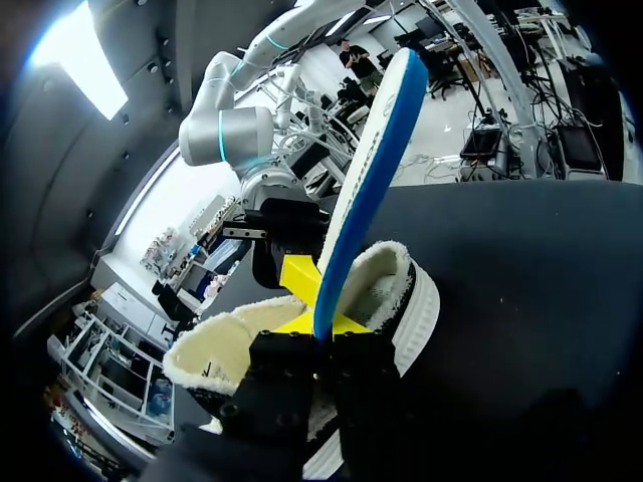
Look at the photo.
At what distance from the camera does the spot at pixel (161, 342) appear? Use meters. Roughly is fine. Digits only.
2.6
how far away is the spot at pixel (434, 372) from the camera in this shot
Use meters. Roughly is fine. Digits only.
0.1
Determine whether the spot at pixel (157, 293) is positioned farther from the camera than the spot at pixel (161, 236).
No.
